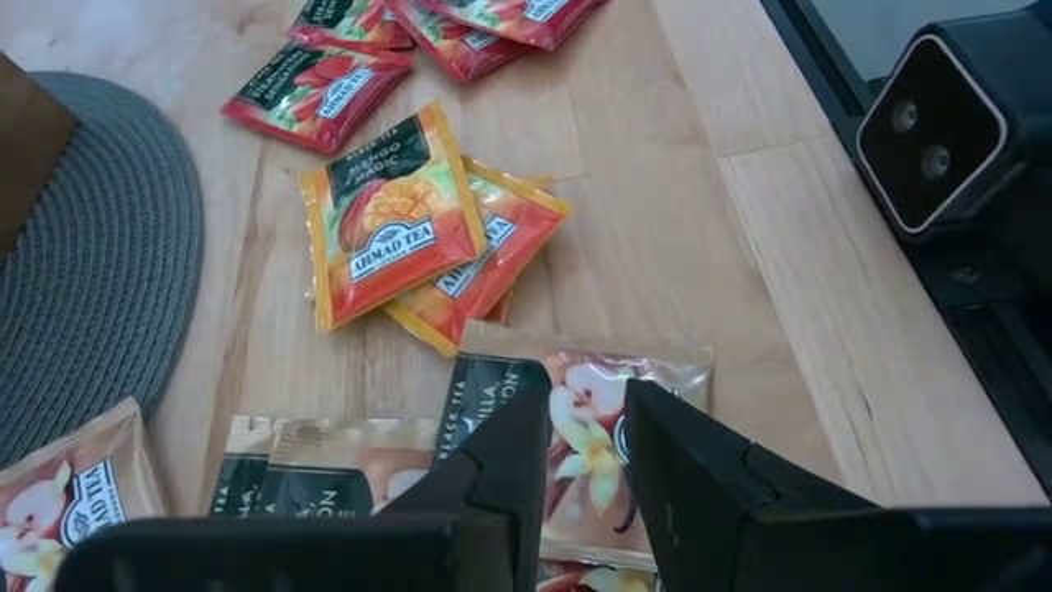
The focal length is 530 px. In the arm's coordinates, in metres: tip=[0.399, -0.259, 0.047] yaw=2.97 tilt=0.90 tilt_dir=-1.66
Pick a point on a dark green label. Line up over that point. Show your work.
Dark green label: pixel (308, 492)
Spot straight below the gripper: (584, 447)
Offset right in the picture: about -0.082 m
Offset up in the picture: about -0.007 m
Picture right, in the arm's axes = (cos(yaw), sin(yaw)) = (cos(2.97), sin(2.97)) = (-0.985, 0.171)
Picture up, in the arm's axes = (-sin(yaw), cos(yaw)) = (-0.171, -0.985)
Move = offset right * picture right + offset up * picture up = -0.082 * (-0.985, 0.171) + (-0.007) * (-0.171, -0.985) = (0.082, -0.007) m
New position = tip + move = (0.399, -0.259) + (0.082, -0.007) = (0.481, -0.266) m
Distance to move = sqrt(0.082^2 + (-0.007)^2) = 0.082 m
Lined up before moving (within 0.02 m)? 0.082 >= 0.02, so no
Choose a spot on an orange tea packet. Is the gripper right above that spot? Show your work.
Orange tea packet: pixel (523, 214)
Spot straight below the gripper: (584, 447)
Offset right in the picture: about -0.016 m
Offset up in the picture: about 0.077 m
Picture right, in the arm's axes = (cos(yaw), sin(yaw)) = (cos(2.97), sin(2.97)) = (-0.985, 0.171)
Picture up, in the arm's axes = (-sin(yaw), cos(yaw)) = (-0.171, -0.985)
Move = offset right * picture right + offset up * picture up = -0.016 * (-0.985, 0.171) + 0.077 * (-0.171, -0.985) = (0.003, -0.079) m
New position = tip + move = (0.399, -0.259) + (0.003, -0.079) = (0.402, -0.338) m
Distance to move = sqrt(0.003^2 + (-0.079)^2) = 0.079 m
Lined up (within 0.02 m)? 0.079 >= 0.02, so no
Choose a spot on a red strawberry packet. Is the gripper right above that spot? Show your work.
Red strawberry packet: pixel (346, 23)
Spot straight below the gripper: (584, 447)
Offset right in the picture: about -0.108 m
Offset up in the picture: about 0.220 m
Picture right, in the arm's axes = (cos(yaw), sin(yaw)) = (cos(2.97), sin(2.97)) = (-0.985, 0.171)
Picture up, in the arm's axes = (-sin(yaw), cos(yaw)) = (-0.171, -0.985)
Move = offset right * picture right + offset up * picture up = -0.108 * (-0.985, 0.171) + 0.220 * (-0.171, -0.985) = (0.069, -0.235) m
New position = tip + move = (0.399, -0.259) + (0.069, -0.235) = (0.468, -0.494) m
Distance to move = sqrt(0.069^2 + (-0.235)^2) = 0.245 m
Lined up (within 0.02 m)? 0.245 >= 0.02, so no
